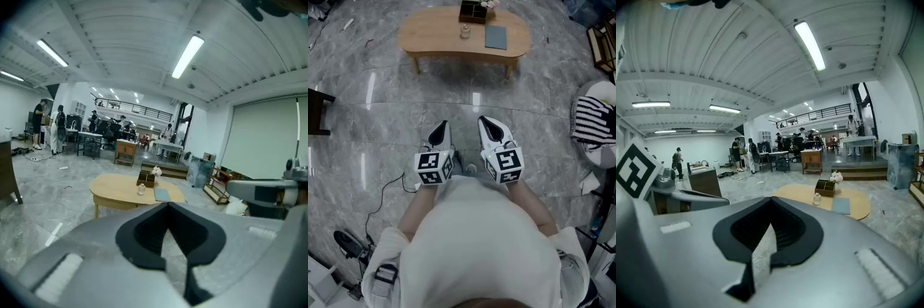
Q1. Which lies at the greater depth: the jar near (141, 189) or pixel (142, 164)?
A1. pixel (142, 164)

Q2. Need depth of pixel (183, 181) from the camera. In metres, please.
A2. 2.34

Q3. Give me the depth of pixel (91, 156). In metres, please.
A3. 2.74

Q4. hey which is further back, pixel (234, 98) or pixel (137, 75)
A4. pixel (137, 75)

